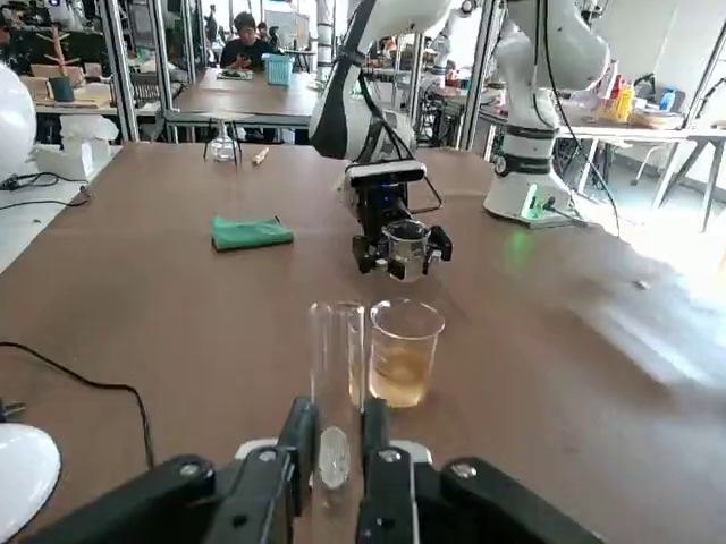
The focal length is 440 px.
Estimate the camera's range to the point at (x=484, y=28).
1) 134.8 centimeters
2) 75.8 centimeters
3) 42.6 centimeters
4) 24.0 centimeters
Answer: 1)
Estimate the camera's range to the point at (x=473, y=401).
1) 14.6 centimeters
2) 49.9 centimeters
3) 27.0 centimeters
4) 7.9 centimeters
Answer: 2)
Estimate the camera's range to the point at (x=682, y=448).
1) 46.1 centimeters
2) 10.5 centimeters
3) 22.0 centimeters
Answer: 1)
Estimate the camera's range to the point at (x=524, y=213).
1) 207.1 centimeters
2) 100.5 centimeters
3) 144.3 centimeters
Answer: 2)
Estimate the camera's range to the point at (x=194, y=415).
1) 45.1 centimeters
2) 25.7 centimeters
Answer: 1)
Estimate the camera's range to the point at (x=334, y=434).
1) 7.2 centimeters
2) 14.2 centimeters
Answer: 2)
